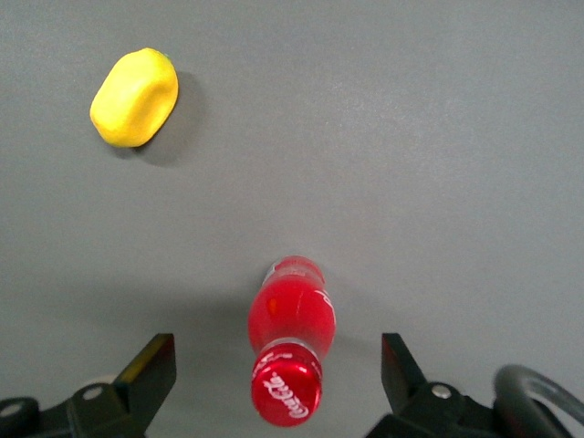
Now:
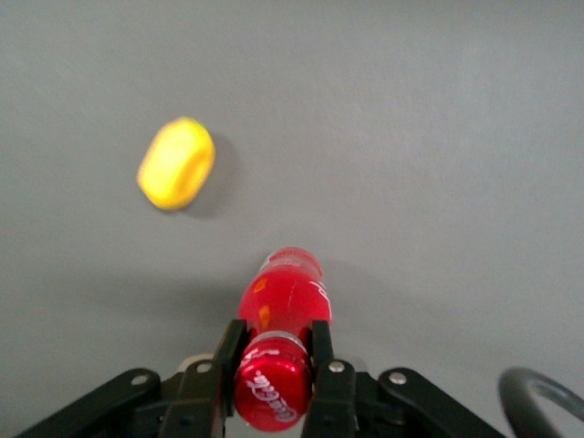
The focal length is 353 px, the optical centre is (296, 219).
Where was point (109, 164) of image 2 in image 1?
[56, 97]
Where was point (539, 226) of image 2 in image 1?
[526, 196]
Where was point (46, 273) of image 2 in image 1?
out of view
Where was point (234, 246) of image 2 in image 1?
[195, 199]
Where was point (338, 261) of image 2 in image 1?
[311, 221]
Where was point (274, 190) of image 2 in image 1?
[243, 138]
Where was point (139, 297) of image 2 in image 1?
[83, 251]
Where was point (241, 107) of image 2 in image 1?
[212, 43]
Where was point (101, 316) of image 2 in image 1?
[38, 270]
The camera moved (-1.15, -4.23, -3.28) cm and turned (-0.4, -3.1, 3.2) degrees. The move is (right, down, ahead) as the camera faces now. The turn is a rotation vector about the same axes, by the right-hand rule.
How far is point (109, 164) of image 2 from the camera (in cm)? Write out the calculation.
In image 1: (56, 97)
Lens distortion: small
Corrected for the turn = (56, 97) rotated by (0.4, 3.1, -3.2) degrees = (76, 111)
Disparity in y = 111 - 164 = -53 px
Pixels from centre = 111 - 219 = -108 px
Depth = (focal length * move down - pixels from centre * move ahead) / disparity = (353 * (-4.23) - (-108) * (-3.28)) / (-53) = (-1493.19 - 354.24) / (-53) = -1847.43 / (-53) = 34.9 cm
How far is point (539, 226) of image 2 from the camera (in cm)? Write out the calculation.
In image 1: (526, 196)
Lens distortion: small
Corrected for the turn = (526, 196) rotated by (0.4, 3.1, -3.2) degrees = (553, 179)
Disparity in y = 179 - 226 = -47 px
Pixels from centre = 179 - 219 = -40 px
Depth = (focal length * move down - pixels from centre * move ahead) / disparity = (353 * (-4.23) - (-40) * (-3.28)) / (-47) = (-1493.19 - 131.2) / (-47) = -1624.39 / (-47) = 34.6 cm
